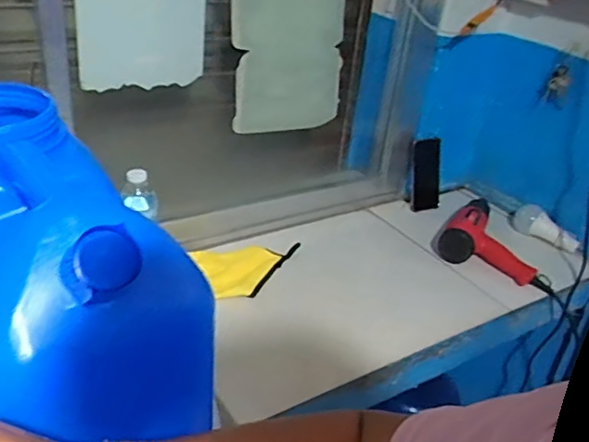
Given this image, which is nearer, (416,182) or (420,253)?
(420,253)

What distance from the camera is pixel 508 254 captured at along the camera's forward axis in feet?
3.995

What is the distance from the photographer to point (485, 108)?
4.391ft

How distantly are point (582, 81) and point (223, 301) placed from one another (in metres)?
0.861

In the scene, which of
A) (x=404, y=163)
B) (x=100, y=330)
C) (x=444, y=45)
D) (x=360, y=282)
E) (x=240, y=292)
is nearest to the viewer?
(x=100, y=330)

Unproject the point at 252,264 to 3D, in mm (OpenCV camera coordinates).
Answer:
(-80, 83, 1139)

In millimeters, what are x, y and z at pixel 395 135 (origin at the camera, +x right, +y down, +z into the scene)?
(250, -212, 1468)

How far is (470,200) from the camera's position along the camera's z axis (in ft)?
4.795

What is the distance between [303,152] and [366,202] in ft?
0.882

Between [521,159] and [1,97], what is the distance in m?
1.132

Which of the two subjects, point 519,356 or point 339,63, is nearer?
point 339,63

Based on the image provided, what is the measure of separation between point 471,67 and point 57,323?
3.846 feet

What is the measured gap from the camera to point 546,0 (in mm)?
1253

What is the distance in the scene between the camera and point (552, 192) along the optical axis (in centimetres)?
136.1

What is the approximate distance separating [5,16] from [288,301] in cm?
69.6

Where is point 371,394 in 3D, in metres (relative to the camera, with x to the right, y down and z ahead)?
(0.125, 0.281, 0.966)

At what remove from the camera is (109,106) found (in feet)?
3.684

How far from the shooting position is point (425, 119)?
1344 millimetres

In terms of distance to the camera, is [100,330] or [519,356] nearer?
[100,330]

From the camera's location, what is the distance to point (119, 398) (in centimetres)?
38.9

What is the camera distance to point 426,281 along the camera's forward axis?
1.196 metres

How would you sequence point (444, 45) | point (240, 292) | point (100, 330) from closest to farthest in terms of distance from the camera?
point (100, 330) → point (240, 292) → point (444, 45)

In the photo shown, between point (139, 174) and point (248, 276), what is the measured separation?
0.280 m
